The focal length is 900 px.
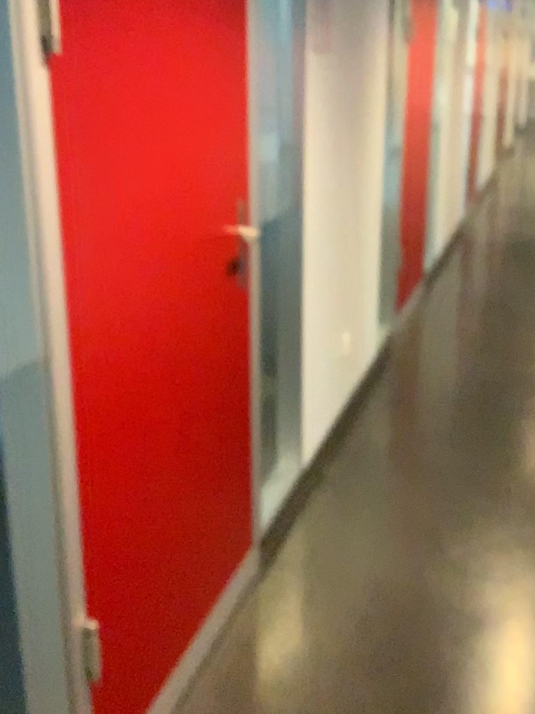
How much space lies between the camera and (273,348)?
289 cm

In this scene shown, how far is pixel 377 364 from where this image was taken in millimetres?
4116

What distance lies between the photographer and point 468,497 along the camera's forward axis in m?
3.10

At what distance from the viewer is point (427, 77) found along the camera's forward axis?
4.82m

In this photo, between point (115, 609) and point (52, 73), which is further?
point (115, 609)

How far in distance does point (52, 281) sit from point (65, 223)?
10 cm

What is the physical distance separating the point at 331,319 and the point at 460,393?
31.4 inches

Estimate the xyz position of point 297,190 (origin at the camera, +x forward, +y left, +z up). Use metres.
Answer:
(2.90, -0.10, 0.54)

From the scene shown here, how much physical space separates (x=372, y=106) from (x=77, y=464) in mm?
2360

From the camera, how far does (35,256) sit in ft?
4.67

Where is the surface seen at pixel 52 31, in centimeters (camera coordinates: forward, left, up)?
(138, 33, 50)

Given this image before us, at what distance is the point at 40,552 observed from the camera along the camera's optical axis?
161cm

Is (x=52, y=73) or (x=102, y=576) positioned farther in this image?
(x=102, y=576)

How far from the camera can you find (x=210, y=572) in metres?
2.33

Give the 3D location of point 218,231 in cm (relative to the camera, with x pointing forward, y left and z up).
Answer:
(215, 12, 30)

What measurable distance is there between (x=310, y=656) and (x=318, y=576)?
1.18ft

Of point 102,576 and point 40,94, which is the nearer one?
point 40,94

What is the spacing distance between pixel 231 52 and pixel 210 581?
1.31 meters

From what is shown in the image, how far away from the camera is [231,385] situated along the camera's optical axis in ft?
7.71

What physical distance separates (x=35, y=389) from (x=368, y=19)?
91.7 inches

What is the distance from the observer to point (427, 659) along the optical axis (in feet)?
7.67
